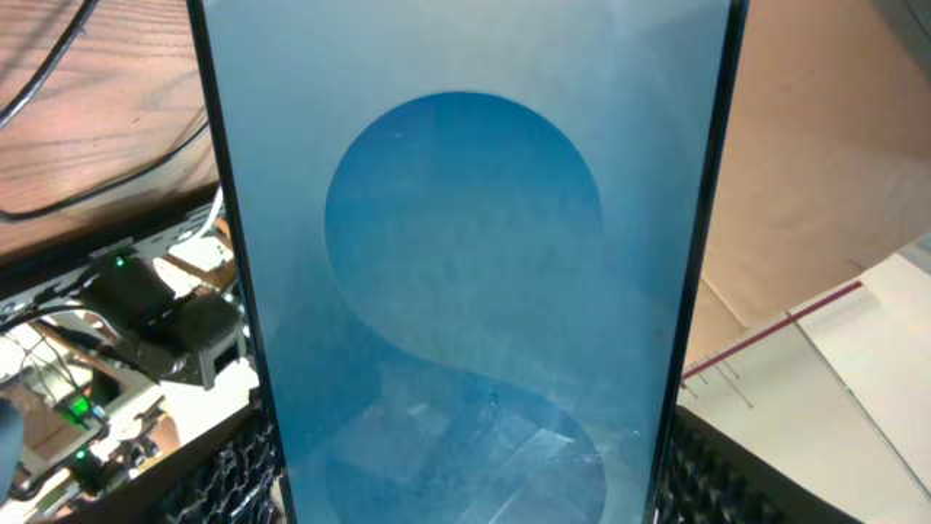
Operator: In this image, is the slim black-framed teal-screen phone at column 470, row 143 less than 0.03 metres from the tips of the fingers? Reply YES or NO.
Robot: NO
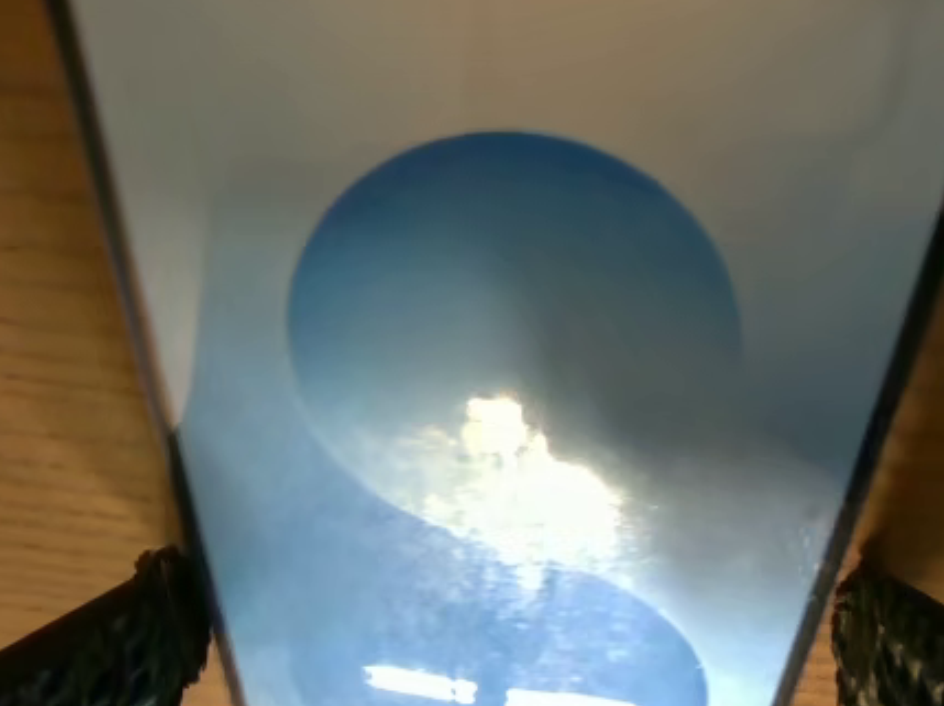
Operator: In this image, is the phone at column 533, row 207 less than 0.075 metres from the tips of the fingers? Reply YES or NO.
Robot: YES
